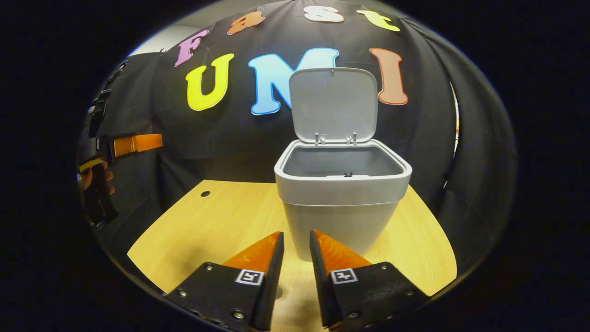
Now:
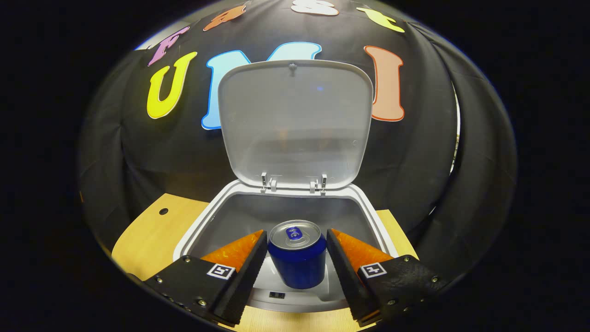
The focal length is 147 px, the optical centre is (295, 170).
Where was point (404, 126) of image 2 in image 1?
[409, 108]
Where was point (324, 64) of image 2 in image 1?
[350, 70]
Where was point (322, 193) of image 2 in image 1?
[355, 144]
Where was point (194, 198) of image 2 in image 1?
[235, 180]
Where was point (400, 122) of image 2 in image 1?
[406, 105]
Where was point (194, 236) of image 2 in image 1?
[282, 161]
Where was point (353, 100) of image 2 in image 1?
[365, 88]
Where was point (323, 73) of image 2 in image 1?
[348, 74]
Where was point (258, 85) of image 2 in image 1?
[313, 80]
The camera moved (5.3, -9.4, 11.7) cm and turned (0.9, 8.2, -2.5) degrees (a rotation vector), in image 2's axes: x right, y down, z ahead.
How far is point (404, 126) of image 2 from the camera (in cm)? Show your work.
Match in image 1: (409, 108)
Lens distortion: too large to triangulate
Estimated depth ≈ 36.5 cm
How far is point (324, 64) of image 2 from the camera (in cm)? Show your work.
Match in image 1: (350, 70)
Lens distortion: too large to triangulate
Estimated depth ≈ 12.2 cm
